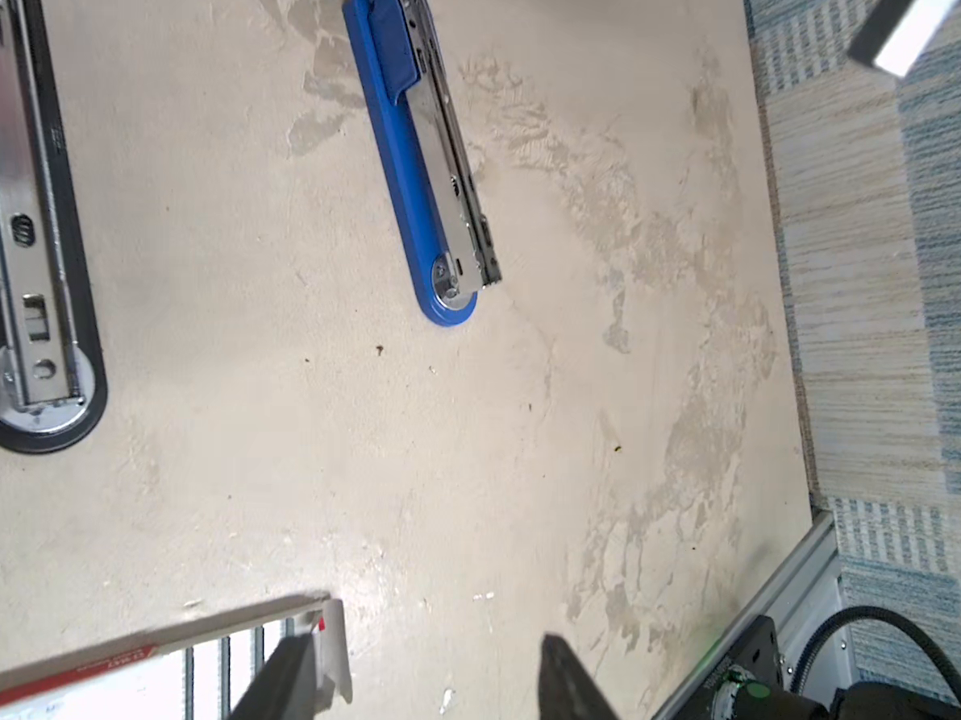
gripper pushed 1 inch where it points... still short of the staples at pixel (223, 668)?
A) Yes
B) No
A)

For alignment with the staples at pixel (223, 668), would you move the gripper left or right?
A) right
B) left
B)

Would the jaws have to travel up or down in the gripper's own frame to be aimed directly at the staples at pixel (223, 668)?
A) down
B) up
A)

